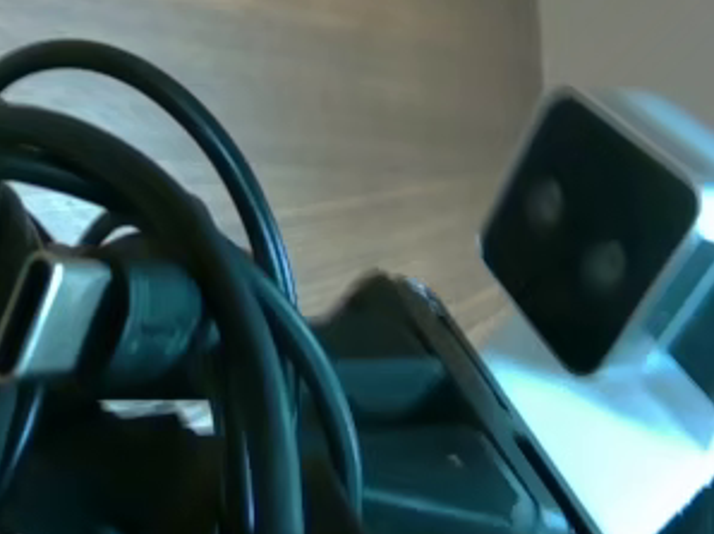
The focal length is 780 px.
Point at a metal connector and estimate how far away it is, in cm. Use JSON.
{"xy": [63, 281], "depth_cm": 9.0}
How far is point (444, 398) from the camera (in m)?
0.15
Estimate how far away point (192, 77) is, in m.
0.41
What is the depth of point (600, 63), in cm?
84.6
